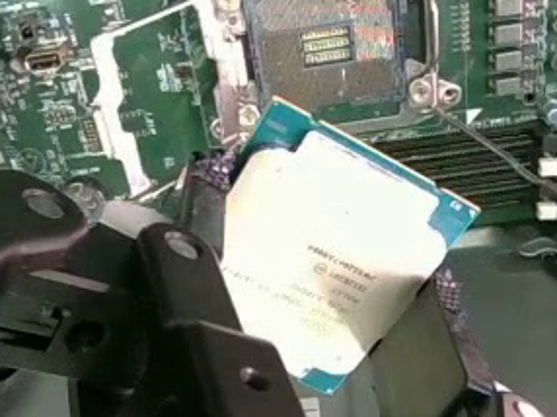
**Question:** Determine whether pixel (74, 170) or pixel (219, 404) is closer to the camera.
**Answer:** Pixel (219, 404)

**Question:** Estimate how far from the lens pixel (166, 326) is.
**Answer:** Approximately 3.7 in

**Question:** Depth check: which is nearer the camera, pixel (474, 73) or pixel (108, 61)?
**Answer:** Pixel (108, 61)

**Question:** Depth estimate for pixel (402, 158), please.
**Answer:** Approximately 13.1 in

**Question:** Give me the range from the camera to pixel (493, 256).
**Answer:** Approximately 13.4 in

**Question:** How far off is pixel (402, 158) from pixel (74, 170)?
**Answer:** Approximately 5.5 in

